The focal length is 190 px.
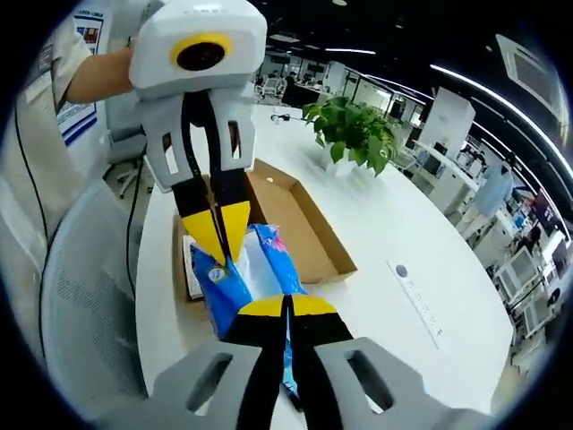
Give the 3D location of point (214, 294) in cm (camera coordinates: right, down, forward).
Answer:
(-5.4, 6.1, 12.3)

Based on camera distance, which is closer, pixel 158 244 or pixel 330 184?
pixel 158 244

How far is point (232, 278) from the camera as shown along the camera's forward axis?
0.421ft

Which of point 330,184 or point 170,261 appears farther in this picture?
point 330,184

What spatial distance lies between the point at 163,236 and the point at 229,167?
341 mm

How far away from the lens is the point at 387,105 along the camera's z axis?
4917 mm

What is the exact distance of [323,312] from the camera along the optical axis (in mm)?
82

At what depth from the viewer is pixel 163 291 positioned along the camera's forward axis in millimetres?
265

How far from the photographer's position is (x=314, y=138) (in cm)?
100.1

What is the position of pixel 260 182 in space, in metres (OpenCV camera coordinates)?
(-0.064, -0.069, 0.438)

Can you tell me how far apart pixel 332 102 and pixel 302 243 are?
49.5 cm

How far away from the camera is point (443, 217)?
0.69m

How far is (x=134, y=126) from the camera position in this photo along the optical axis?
0.08 meters

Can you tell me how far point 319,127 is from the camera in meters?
0.60

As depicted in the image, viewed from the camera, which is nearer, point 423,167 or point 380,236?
point 380,236

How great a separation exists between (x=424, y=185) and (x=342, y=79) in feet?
15.20

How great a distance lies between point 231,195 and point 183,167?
0.122ft
